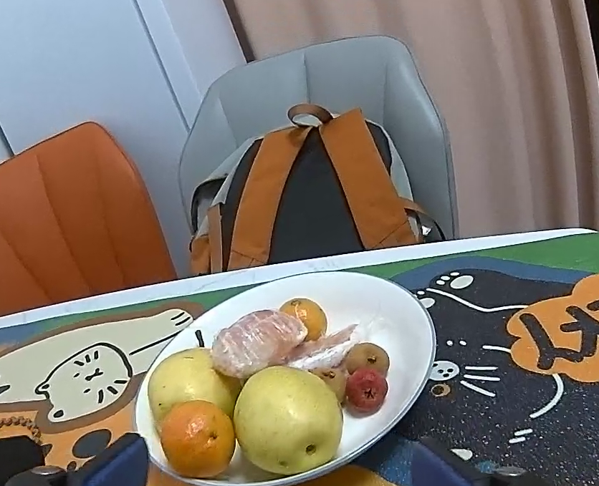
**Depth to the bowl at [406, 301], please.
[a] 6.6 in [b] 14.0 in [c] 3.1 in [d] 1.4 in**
[b] 14.0 in

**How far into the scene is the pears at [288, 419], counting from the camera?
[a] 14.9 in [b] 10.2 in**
[b] 10.2 in

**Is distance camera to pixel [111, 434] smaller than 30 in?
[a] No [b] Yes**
[b] Yes

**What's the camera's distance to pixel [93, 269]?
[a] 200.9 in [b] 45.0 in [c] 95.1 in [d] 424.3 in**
[b] 45.0 in

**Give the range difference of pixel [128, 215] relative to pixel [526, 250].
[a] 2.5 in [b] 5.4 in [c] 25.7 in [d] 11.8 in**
[c] 25.7 in

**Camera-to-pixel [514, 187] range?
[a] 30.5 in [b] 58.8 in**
[b] 58.8 in

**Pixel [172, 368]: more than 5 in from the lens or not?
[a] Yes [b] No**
[a] Yes

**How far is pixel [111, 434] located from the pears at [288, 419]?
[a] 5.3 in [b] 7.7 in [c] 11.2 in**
[b] 7.7 in

